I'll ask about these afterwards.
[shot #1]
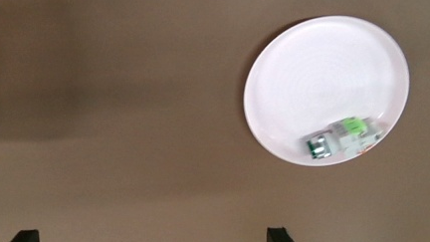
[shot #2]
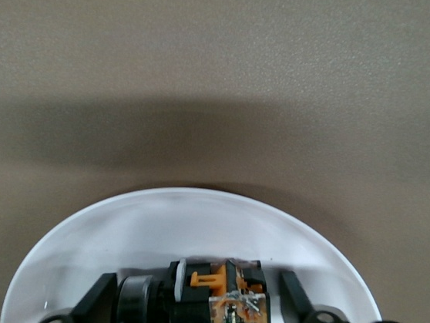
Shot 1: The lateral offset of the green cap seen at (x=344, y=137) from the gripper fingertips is 0.20 meters to the right.
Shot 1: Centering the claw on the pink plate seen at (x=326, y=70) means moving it 0.18 meters to the right and 0.06 meters up.
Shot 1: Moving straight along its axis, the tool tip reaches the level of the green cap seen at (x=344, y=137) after 0.27 meters.
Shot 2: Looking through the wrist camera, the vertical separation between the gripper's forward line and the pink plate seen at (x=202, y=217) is 0.04 meters up.
